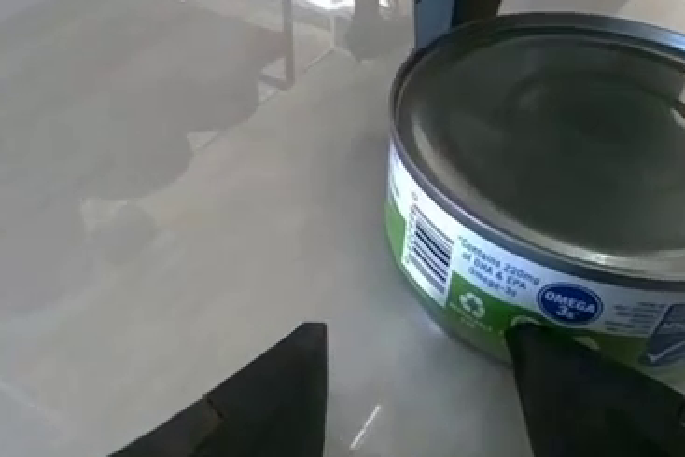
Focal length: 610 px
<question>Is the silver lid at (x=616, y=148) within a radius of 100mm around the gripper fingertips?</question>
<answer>Yes.</answer>
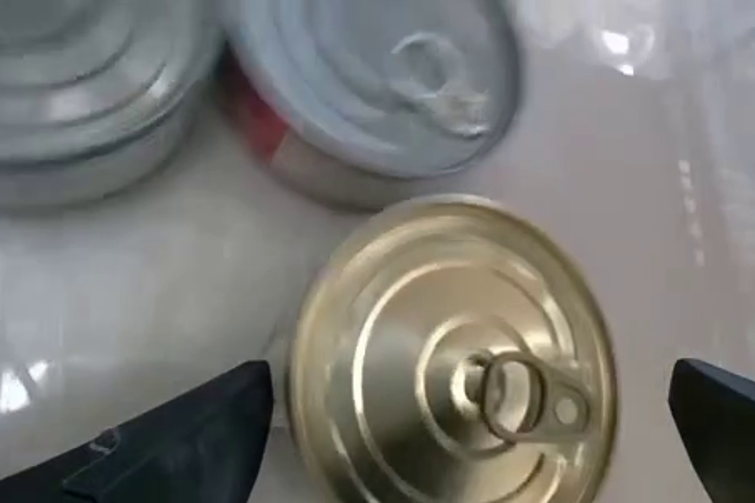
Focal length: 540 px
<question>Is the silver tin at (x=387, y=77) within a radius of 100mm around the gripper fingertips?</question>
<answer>Yes.</answer>
